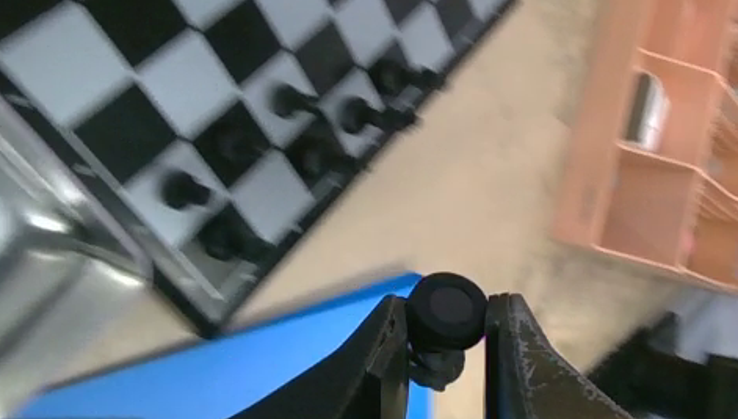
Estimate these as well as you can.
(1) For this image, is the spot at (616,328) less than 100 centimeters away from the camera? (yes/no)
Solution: yes
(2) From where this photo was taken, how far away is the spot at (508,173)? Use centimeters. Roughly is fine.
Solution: roughly 47 centimeters
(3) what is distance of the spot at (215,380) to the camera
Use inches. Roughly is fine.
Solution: roughly 13 inches
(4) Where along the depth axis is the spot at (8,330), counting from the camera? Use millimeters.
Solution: roughly 272 millimeters
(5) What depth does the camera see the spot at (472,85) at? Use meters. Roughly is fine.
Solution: roughly 0.43 meters
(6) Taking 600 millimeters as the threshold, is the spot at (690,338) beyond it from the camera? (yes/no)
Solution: yes
